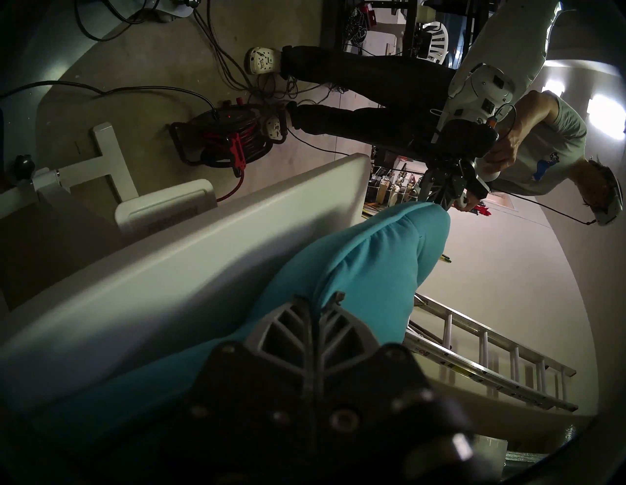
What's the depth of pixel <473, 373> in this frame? It's about 132.4 cm away.
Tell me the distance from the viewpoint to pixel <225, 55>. Maybe 89.1 cm.
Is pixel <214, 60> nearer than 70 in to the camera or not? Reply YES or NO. YES
